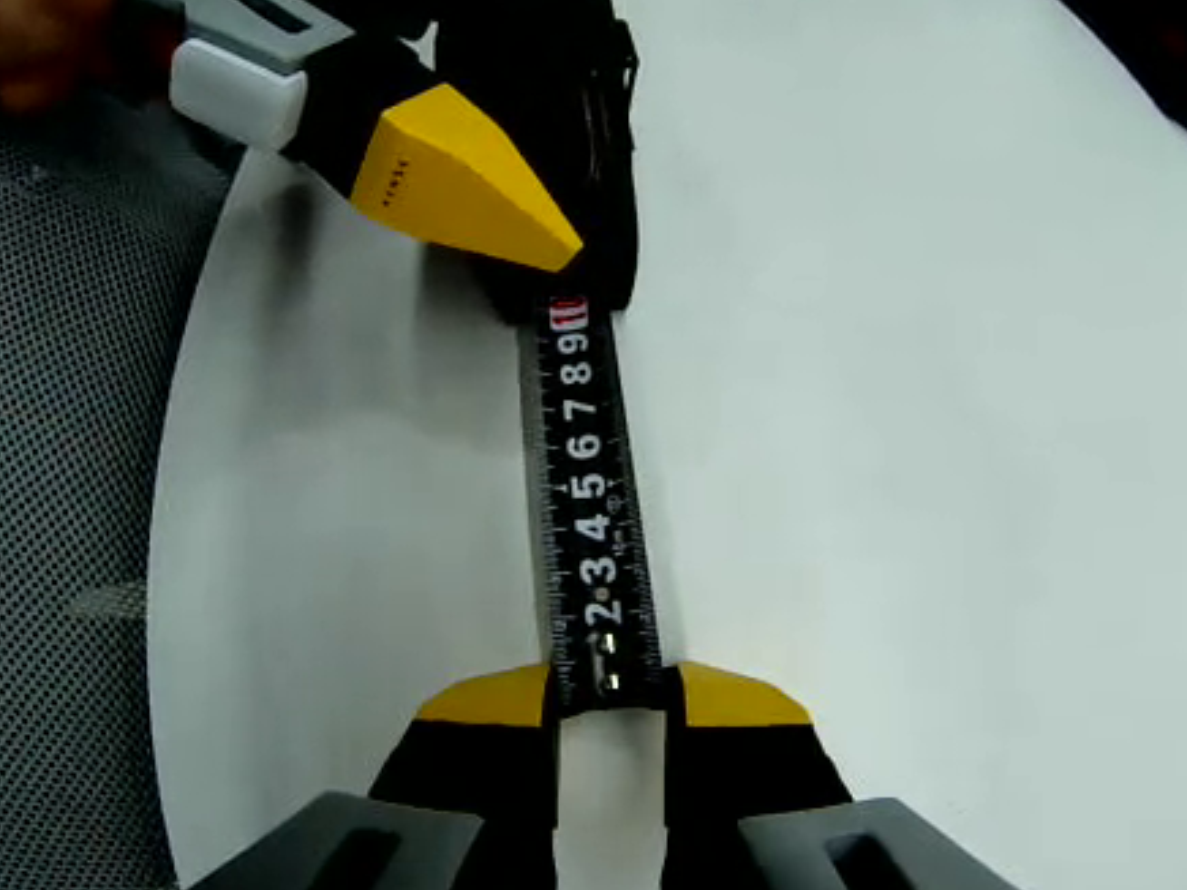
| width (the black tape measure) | 23 millimetres. |
